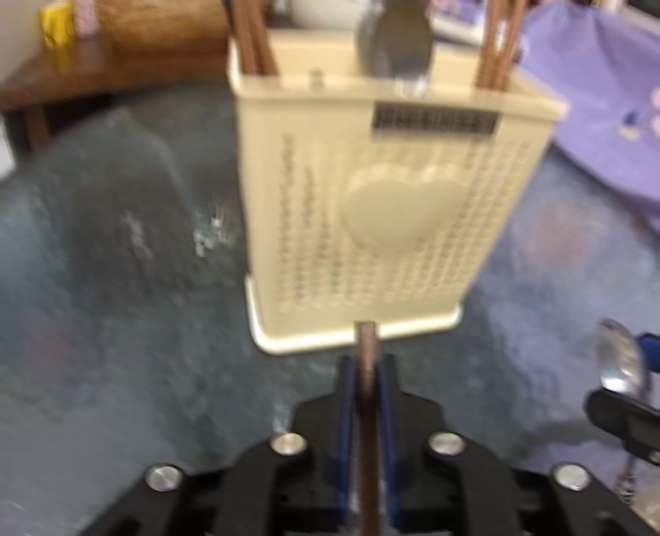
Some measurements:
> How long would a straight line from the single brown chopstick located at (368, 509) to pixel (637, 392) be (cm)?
11.4cm
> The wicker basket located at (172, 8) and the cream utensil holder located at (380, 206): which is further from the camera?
the wicker basket
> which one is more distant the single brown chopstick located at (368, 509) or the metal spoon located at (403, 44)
the metal spoon
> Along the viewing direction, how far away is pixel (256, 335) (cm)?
24.2cm
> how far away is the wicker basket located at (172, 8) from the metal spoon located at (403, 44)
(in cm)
57.6cm
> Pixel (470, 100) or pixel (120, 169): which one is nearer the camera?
pixel (470, 100)
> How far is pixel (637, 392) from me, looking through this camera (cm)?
12.2cm
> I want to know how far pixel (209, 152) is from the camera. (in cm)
39.1cm
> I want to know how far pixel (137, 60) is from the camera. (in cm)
59.1cm
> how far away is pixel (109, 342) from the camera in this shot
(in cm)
22.8cm
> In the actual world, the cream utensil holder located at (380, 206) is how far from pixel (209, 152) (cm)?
28.1cm
